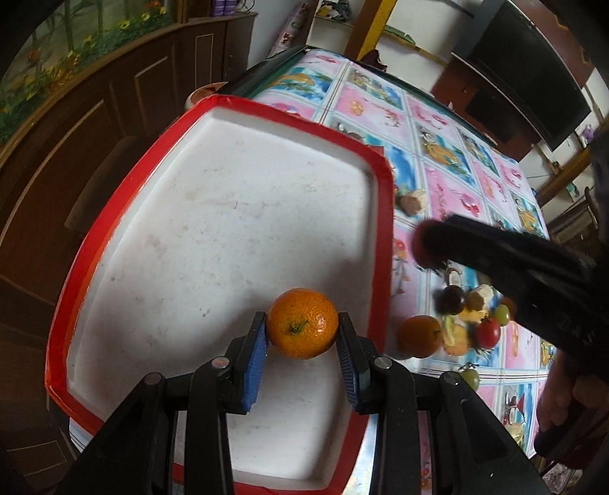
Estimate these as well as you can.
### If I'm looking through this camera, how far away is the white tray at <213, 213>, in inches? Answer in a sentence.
That's 6.5 inches.

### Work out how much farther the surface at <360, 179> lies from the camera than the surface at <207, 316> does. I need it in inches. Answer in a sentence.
I'd say 3.6 inches.

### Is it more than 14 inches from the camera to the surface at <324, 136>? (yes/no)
No.

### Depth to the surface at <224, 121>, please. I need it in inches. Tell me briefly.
Around 8.2 inches.

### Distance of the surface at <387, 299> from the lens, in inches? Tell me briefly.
5.8 inches from the camera.

